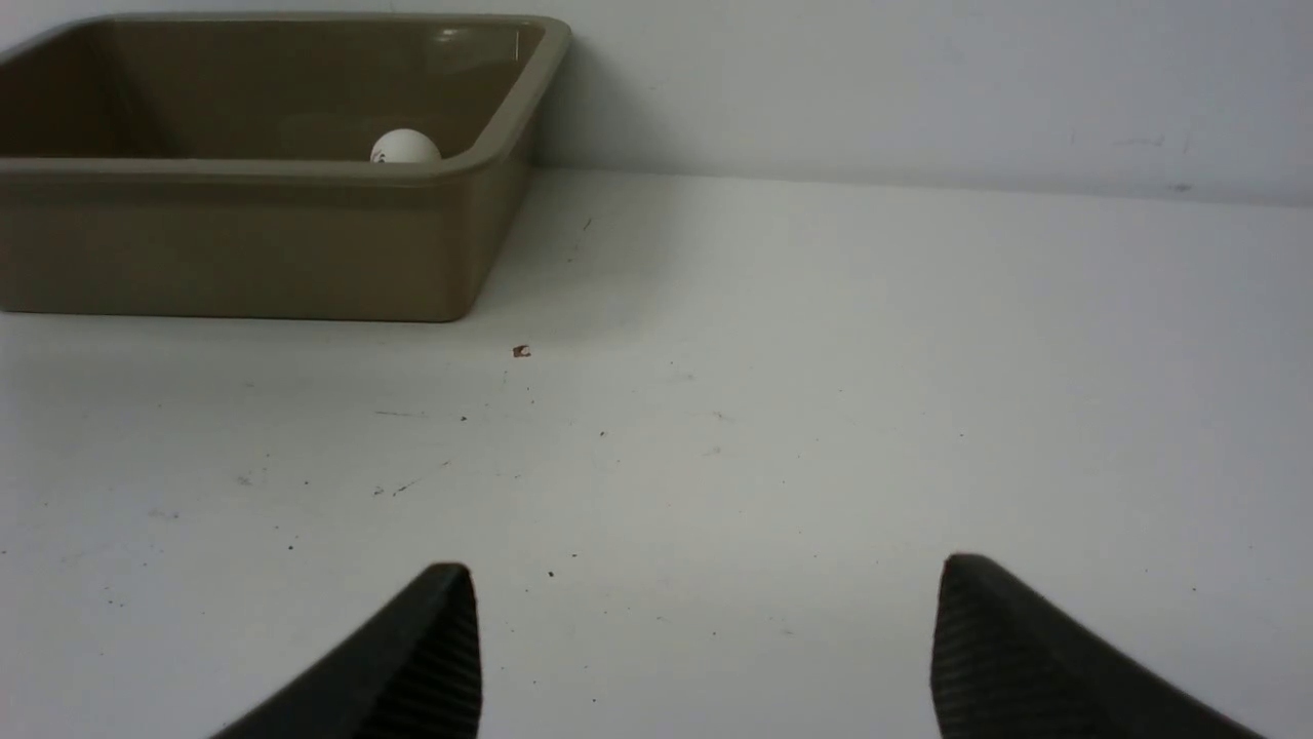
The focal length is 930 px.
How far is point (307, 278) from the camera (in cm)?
42.9
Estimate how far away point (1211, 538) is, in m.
0.32
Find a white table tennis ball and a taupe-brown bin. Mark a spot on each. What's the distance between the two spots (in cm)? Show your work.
White table tennis ball: pixel (403, 142), depth: about 53.3 cm
Taupe-brown bin: pixel (198, 198), depth: about 39.4 cm
Difference across the image: about 7.6 cm
Depth difference = 53.3 - 39.4 = 13.9 cm
Distance = sqrt(difference across the image^2 + depth difference^2) = sqrt(7.6^2 + 13.9^2) = 15.8 cm
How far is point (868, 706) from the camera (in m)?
0.27
